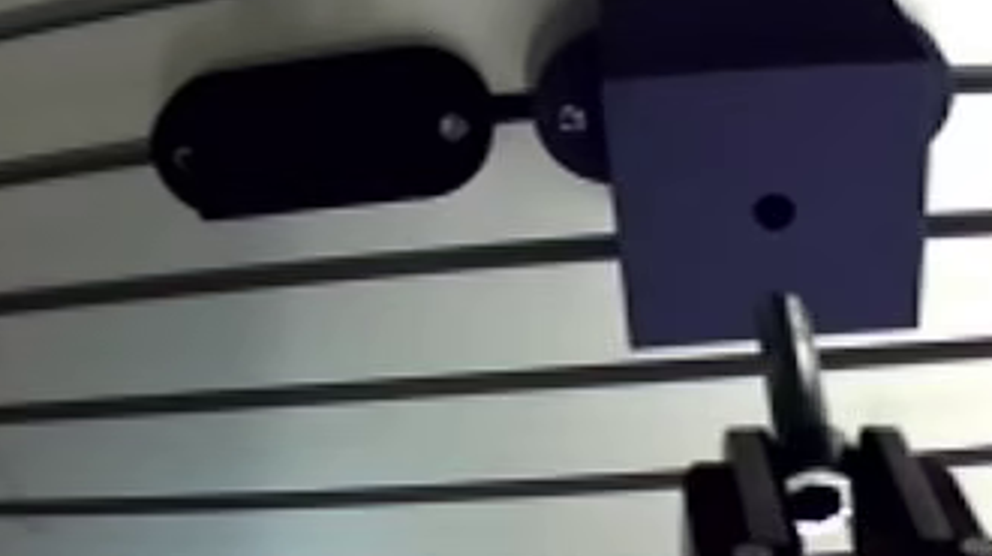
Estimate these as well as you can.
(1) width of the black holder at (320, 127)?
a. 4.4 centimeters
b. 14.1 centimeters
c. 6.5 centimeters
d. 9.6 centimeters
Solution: a
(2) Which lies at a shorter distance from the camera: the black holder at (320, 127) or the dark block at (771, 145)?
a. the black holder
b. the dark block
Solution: b
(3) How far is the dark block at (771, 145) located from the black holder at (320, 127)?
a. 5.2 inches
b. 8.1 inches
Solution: a
